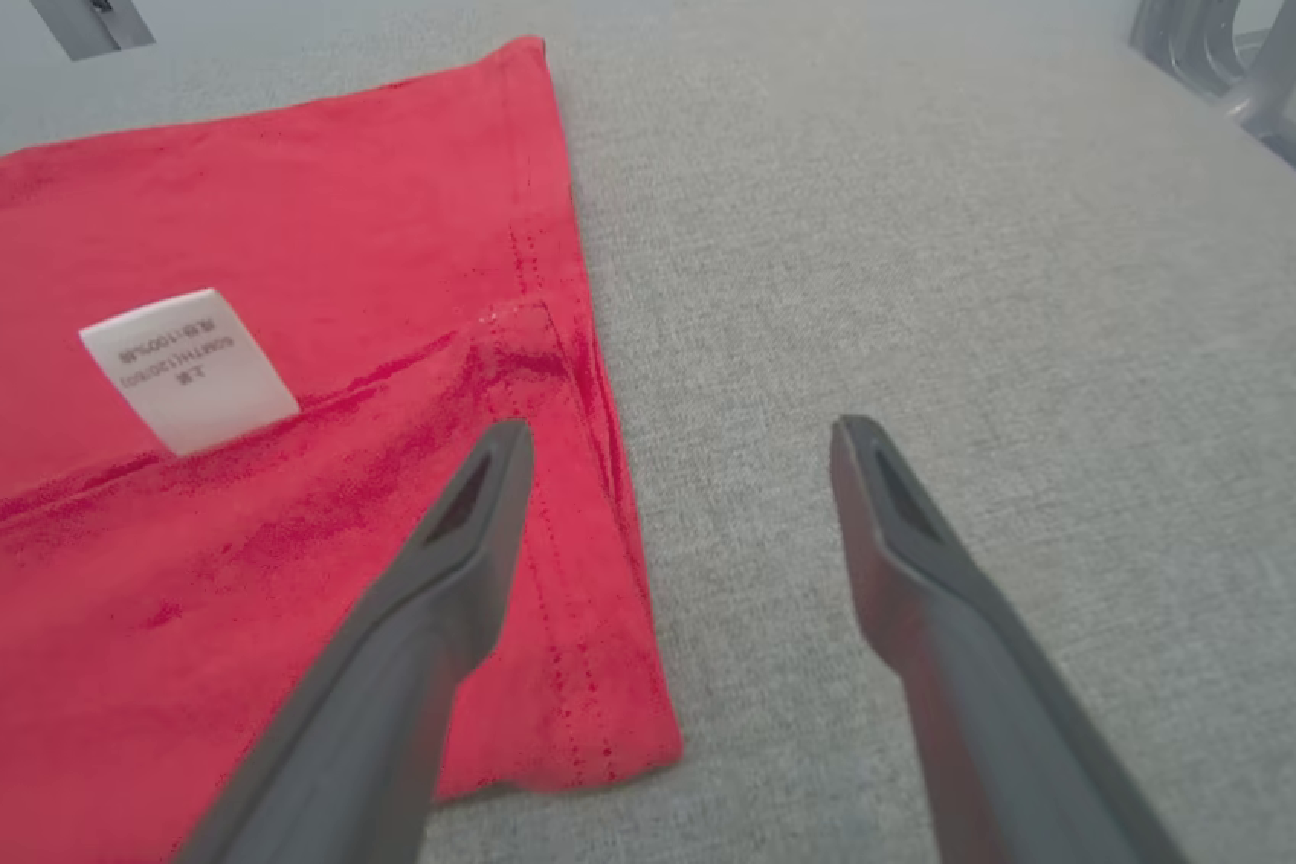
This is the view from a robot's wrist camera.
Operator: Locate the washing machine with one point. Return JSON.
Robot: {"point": null}
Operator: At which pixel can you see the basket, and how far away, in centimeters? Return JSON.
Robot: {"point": null, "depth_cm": null}
